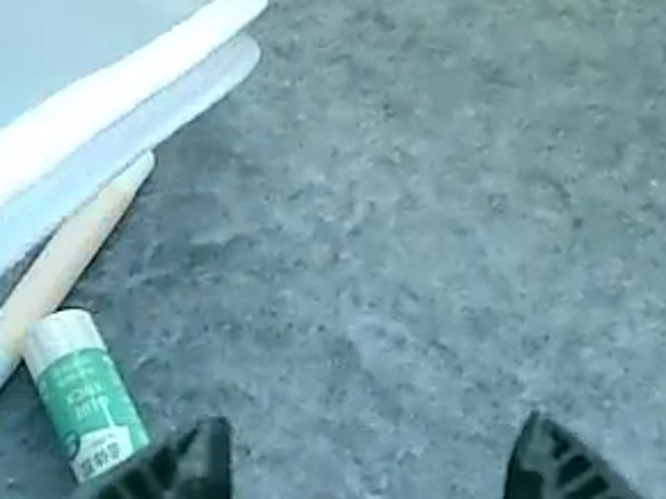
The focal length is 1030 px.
- Find out if the small green tube at (81, 397) is farther than 10 centimetres from the camera
[A] Yes [B] No
- A
- Quick one: pixel (216, 111) nearer the lens than pixel (291, 415)?
[A] Yes [B] No
- B
- Give the depth of pixel (403, 117) relative to the camera.
[A] 30.5 centimetres [B] 18.4 centimetres
- A
- How far back from the lens is pixel (376, 376)?
[A] 26.7 centimetres [B] 17.4 centimetres [C] 62.6 centimetres [D] 40.9 centimetres
- A
- Distance between pixel (481, 481) and the small green tube at (81, 397) please
[A] 5.0 centimetres [B] 3.6 centimetres [C] 10.0 centimetres [D] 7.1 centimetres
- C
